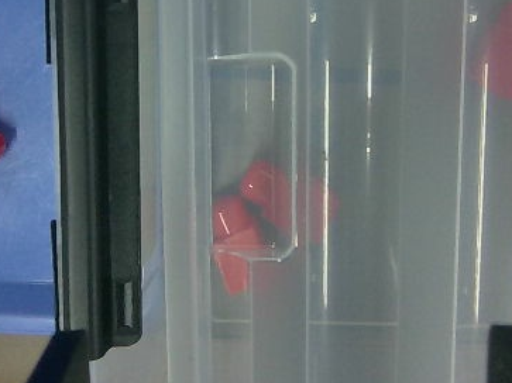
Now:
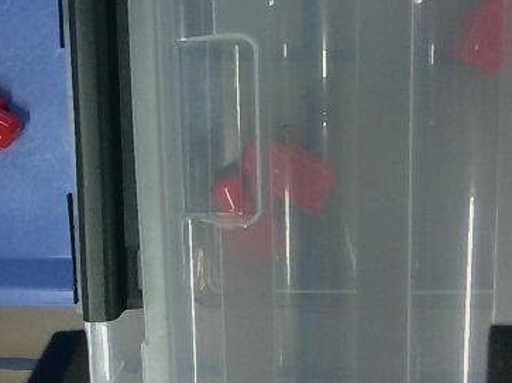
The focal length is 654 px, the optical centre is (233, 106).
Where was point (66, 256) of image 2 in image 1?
[51, 284]
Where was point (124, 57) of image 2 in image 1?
[115, 74]
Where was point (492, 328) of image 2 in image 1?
on the gripper
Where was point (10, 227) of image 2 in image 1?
out of view
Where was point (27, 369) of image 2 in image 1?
out of view
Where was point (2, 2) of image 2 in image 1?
out of view
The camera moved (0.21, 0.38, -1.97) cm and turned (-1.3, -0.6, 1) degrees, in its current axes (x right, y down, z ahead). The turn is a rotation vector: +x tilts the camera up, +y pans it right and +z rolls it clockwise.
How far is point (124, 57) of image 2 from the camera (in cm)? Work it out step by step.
In image 1: (115, 74)
Lens distortion: small
Without the rotation = (115, 74) rotated by (1.3, 0.6, -1) degrees = (121, 61)
Shift in y = 61 - 57 = 4 px, too small to triangulate
Estimated depth: about 28.3 cm
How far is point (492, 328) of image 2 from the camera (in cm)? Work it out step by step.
In image 1: it moves with the camera, so can't triangulate
Estimated depth: about 14.3 cm
